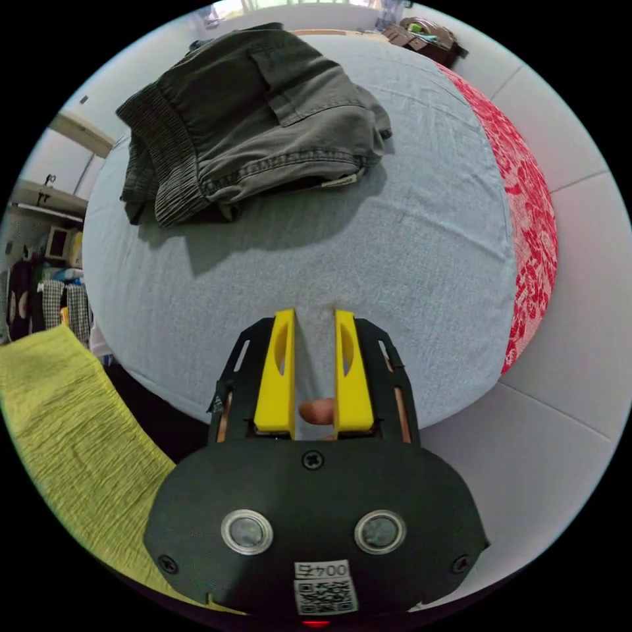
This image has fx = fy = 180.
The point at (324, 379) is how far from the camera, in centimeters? 33 centimeters
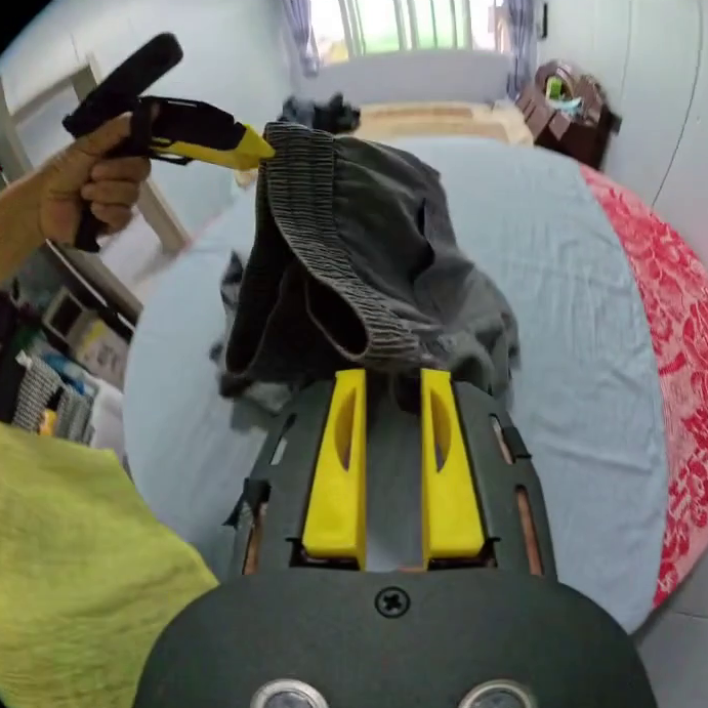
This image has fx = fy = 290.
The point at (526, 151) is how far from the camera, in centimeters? 111 centimeters
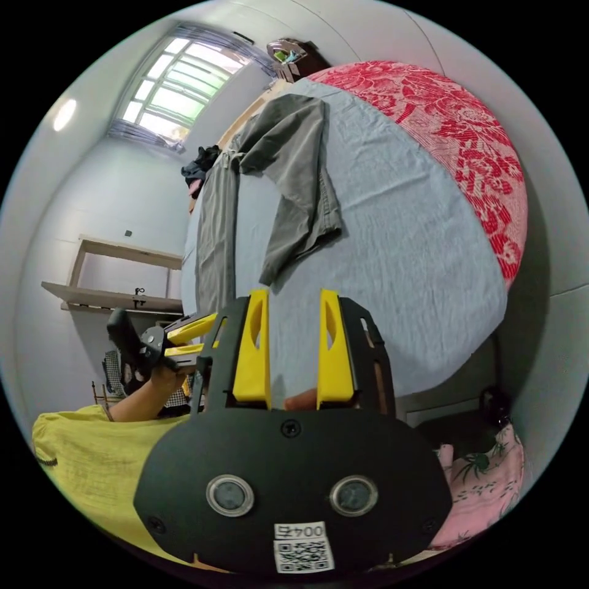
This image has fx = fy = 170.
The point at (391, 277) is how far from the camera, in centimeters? 27 centimeters
